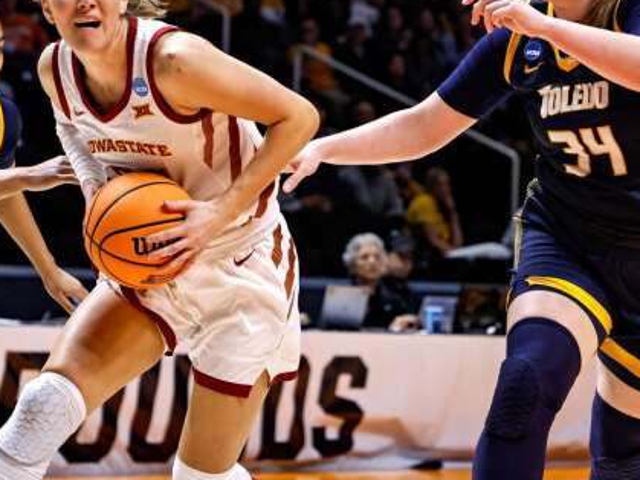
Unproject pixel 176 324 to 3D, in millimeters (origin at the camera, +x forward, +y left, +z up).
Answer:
(4469, 371, -219)

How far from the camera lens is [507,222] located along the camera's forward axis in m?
15.2

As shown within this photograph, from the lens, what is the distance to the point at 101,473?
9.75m

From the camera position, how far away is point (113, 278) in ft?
13.8

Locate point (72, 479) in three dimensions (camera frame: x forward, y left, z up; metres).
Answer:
(9.64, 1.38, -1.33)

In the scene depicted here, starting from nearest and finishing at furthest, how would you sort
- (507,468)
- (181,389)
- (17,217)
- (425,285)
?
(507,468), (17,217), (181,389), (425,285)

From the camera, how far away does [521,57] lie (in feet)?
14.4

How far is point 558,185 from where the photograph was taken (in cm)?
437

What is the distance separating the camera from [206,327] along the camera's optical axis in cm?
448

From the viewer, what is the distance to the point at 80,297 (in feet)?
17.2

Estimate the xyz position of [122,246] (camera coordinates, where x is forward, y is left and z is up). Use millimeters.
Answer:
(4119, 470, -16)

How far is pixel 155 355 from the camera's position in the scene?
177 inches

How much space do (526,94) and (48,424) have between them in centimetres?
146

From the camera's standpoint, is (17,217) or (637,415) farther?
(17,217)

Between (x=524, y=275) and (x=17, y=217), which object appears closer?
(x=524, y=275)

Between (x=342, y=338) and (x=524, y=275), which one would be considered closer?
(x=524, y=275)

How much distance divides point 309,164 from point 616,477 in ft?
3.71

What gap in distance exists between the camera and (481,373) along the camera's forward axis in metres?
11.0

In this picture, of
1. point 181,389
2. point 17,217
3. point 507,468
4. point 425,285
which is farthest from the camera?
point 425,285

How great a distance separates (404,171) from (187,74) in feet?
34.0

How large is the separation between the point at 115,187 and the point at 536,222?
42.5 inches

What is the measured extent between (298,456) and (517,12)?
689 centimetres

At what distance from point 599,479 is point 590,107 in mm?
986
